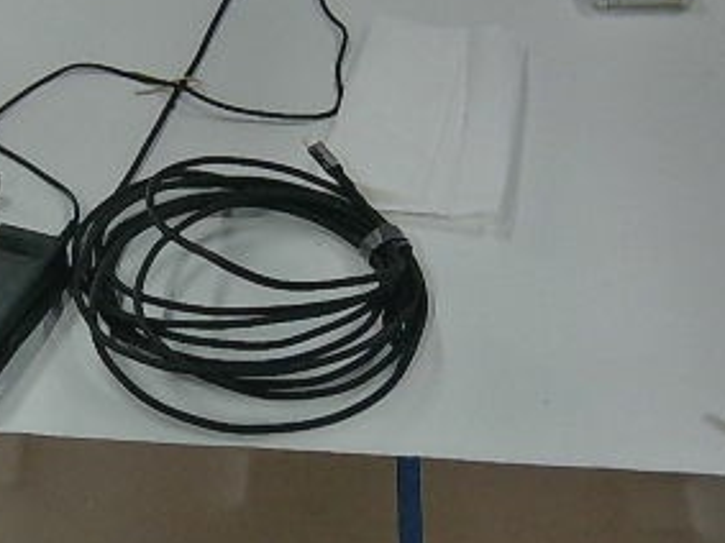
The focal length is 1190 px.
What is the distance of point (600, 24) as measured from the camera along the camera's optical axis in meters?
0.940

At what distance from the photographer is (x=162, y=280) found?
71.2 cm

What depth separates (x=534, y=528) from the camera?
0.514m

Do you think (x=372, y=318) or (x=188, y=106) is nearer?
(x=372, y=318)

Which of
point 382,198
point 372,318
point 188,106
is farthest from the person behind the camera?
point 188,106

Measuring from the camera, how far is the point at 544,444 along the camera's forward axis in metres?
0.644

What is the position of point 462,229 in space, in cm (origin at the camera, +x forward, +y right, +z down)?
(76.4, 6.2, -2.6)

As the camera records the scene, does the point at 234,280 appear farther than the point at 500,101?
No

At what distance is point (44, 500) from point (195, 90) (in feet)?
1.396

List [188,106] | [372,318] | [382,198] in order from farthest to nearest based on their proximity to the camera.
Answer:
[188,106] > [382,198] > [372,318]

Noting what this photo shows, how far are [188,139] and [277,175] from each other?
0.076 metres

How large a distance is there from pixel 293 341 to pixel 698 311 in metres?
0.240

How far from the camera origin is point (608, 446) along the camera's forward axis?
64.5 centimetres

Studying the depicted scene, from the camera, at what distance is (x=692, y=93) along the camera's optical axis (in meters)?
0.881

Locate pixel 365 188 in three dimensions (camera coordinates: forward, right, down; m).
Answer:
(0.785, 0.001, -0.054)

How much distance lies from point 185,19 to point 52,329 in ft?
1.131

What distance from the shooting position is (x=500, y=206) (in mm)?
783

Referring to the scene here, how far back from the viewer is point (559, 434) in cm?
64.9

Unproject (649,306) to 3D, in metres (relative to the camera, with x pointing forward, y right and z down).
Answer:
(0.724, 0.166, 0.021)

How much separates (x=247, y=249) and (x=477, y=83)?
23.6cm

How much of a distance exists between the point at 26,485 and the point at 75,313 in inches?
7.54

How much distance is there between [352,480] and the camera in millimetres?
527
